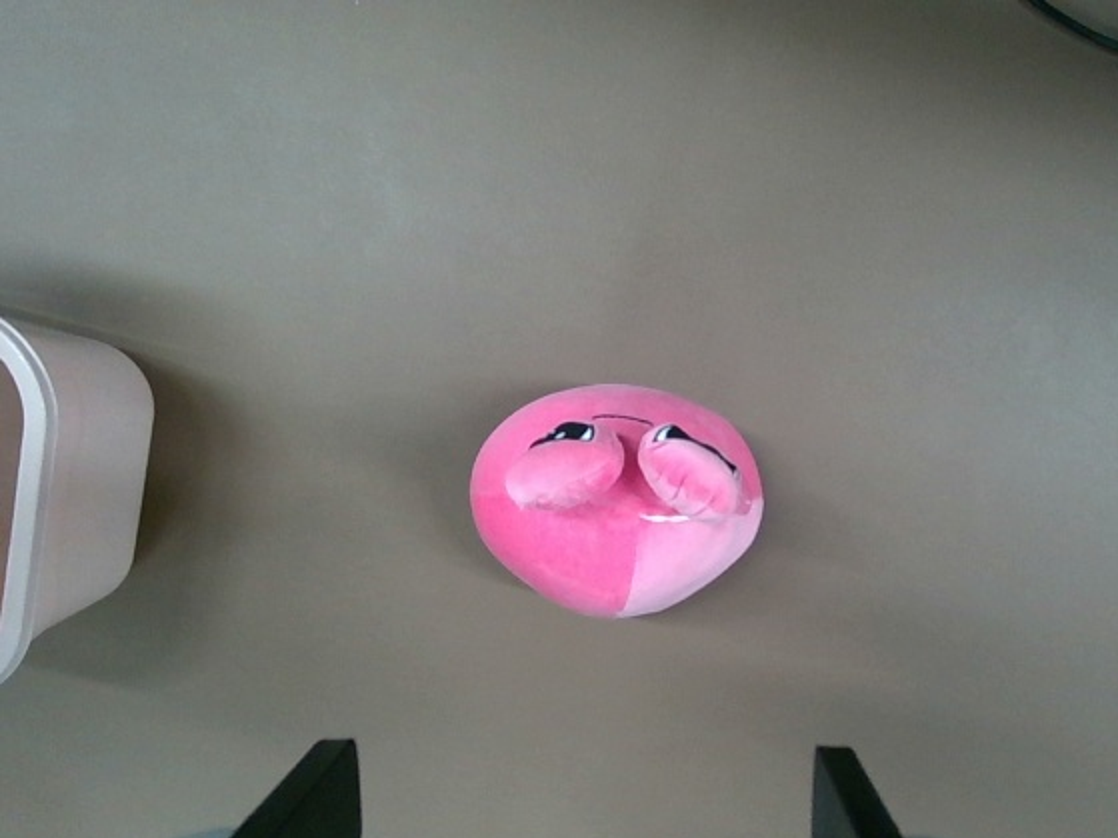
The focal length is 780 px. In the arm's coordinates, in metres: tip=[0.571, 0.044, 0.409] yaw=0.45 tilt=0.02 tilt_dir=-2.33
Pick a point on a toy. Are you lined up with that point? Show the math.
Toy: pixel (623, 503)
Going straight down, the gripper lands at: (631, 535)
Gap right in the picture ≈ -0.003 m
Gap up in the picture ≈ 0.018 m
Picture right, in the arm's axes = (cos(yaw), sin(yaw)) = (cos(0.45), sin(0.45)) = (0.900, 0.435)
Picture up, in the arm's axes = (-sin(yaw), cos(yaw)) = (-0.435, 0.900)
Move = gap right × picture right + gap up × picture up = -0.003 × (0.900, 0.435) + 0.018 × (-0.435, 0.900) = (-0.011, 0.015) m
New position = tip + move = (0.571, 0.044) + (-0.011, 0.015) = (0.560, 0.059) m
Distance to move = √((-0.011)² + 0.015²) = 0.019 m
Lined up (within 0.02 m)? 0.019 < 0.02, so yes
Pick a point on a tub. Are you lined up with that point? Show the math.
Tub: pixel (71, 483)
Going straight down, the gripper lands at: (631, 535)
Gap right in the picture ≈ -0.334 m
Gap up in the picture ≈ 0.027 m
Picture right, in the arm's axes = (cos(yaw), sin(yaw)) = (cos(0.45), sin(0.45)) = (0.900, 0.435)
Picture up, in the arm's axes = (-sin(yaw), cos(yaw)) = (-0.435, 0.900)
Move = gap right × picture right + gap up × picture up = -0.334 × (0.900, 0.435) + 0.027 × (-0.435, 0.900) = (-0.312, -0.121) m
New position = tip + move = (0.571, 0.044) + (-0.312, -0.121) = (0.259, -0.077) m
Distance to move = √((-0.312)² + (-0.121)²) = 0.335 m
Lined up (within 0.02 m)? 0.335 ≥ 0.02, so no
